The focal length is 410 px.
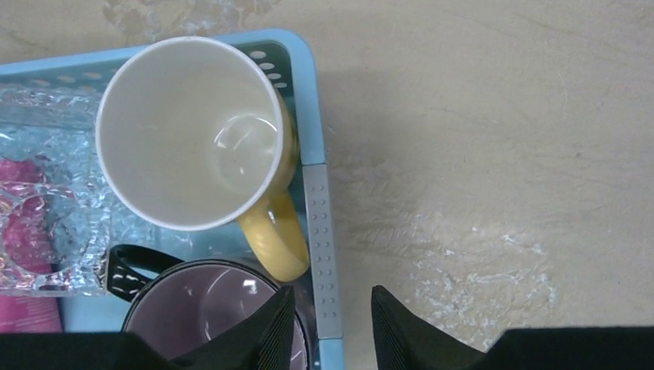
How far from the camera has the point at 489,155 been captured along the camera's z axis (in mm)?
256

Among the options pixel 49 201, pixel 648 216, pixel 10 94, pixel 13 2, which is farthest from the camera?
pixel 13 2

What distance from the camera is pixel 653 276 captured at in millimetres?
241

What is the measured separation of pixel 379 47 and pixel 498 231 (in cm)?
14.1

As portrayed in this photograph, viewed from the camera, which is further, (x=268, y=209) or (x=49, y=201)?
(x=49, y=201)

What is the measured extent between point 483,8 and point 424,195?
0.416 ft

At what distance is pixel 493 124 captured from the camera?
257 mm

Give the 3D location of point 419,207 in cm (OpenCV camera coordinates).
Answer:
(5.9, 1.4, 26.0)

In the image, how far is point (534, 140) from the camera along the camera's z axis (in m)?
0.25

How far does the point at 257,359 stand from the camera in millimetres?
77

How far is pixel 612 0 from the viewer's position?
250 mm

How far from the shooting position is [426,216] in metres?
0.26

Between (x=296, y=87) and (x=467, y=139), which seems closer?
(x=296, y=87)

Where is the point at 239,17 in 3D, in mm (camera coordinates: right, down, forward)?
(-59, -114, 281)

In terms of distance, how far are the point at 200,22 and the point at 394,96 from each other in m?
0.14

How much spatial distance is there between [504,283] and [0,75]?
302 mm

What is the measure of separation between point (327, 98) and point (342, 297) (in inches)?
5.12

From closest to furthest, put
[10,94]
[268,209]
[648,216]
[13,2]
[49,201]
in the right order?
[268,209], [10,94], [648,216], [49,201], [13,2]

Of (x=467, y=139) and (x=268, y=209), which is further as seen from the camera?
(x=467, y=139)

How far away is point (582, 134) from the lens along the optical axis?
9.82 inches

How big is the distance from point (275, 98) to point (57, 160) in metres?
0.19

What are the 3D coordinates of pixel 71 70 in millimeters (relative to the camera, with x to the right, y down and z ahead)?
(-127, -57, 206)

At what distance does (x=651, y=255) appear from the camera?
0.793 feet
